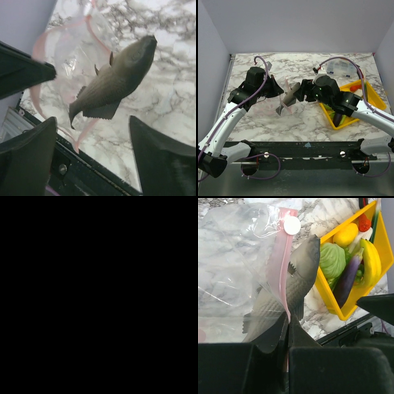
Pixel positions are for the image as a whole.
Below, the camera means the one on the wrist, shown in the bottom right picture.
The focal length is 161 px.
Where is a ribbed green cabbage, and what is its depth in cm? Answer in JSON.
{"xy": [332, 259], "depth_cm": 40.9}
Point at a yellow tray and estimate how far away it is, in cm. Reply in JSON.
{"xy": [349, 308], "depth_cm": 50.8}
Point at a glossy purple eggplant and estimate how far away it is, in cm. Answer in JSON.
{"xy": [347, 279], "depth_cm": 47.0}
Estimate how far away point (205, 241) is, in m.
0.325
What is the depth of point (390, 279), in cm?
75.4
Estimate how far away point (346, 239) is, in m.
0.474
